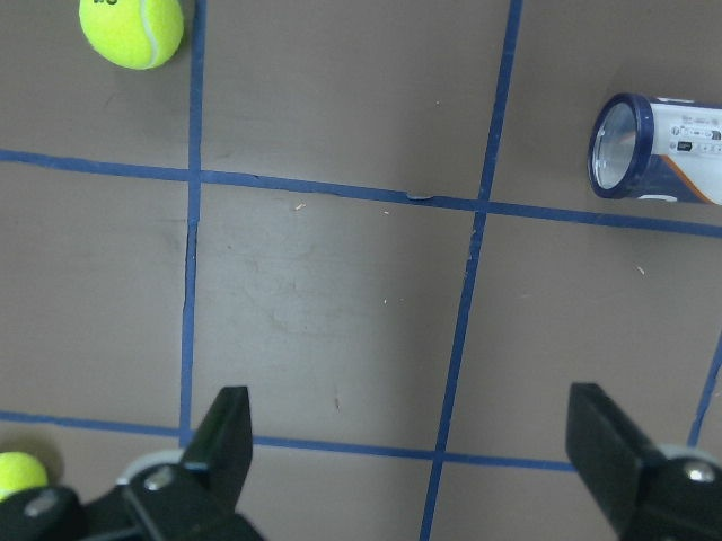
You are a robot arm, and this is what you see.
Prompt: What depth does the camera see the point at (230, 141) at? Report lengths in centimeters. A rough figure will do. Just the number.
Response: 39

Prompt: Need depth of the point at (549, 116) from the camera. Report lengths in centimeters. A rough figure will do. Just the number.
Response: 42

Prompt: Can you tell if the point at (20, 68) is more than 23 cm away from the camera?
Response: Yes

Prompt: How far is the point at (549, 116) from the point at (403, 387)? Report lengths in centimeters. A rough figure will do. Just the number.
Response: 25

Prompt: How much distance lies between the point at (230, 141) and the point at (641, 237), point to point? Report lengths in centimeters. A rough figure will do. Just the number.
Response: 35

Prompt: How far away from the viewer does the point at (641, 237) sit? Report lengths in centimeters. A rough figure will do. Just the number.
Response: 45

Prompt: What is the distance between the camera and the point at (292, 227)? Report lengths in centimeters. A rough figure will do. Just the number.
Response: 41

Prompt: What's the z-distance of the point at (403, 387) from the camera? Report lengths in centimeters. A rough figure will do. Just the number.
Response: 44

